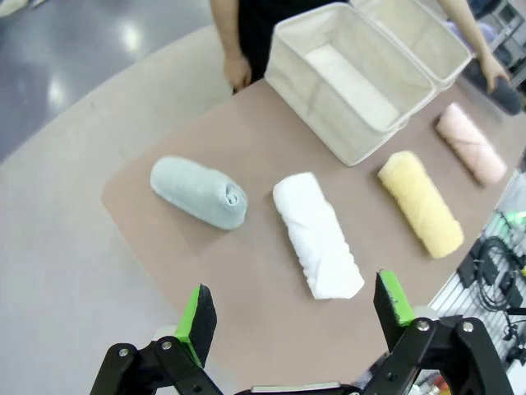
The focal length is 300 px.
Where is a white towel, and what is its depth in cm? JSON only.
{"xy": [324, 254], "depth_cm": 45.4}
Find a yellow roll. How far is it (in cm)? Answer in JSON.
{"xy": [404, 177], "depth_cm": 50.9}
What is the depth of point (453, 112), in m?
0.566
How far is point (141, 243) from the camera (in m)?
0.498
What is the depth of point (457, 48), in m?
0.568
